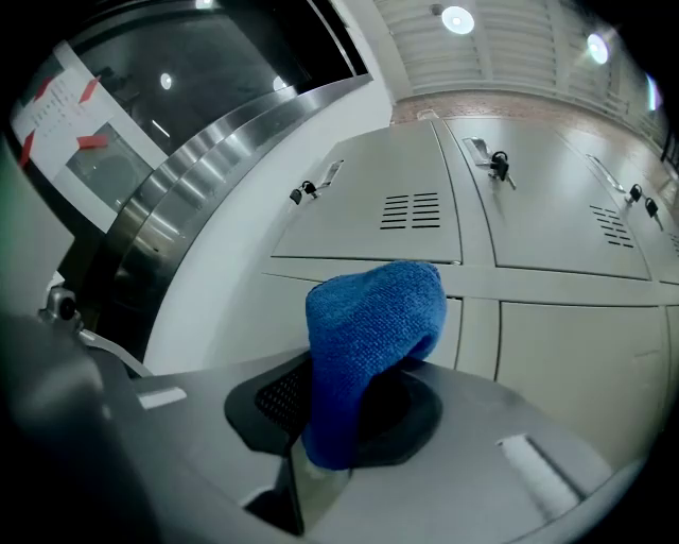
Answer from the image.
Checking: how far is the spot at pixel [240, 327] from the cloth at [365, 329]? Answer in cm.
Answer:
21.5 centimetres
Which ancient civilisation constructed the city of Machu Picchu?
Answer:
The Inca
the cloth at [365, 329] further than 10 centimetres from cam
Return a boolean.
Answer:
False
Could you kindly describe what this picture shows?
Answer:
The picture is a wide-angle view of a gripper with black fingertips grasping a blue cloth, with light-coloured lockers behind it, a dark glass panel bearing a taped paper notice to the left, and bright ceiling lights above.
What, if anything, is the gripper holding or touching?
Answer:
A blue cloth
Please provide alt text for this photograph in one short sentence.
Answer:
A gripper holds a blue cloth in front of pale lockers with keys in their locks.
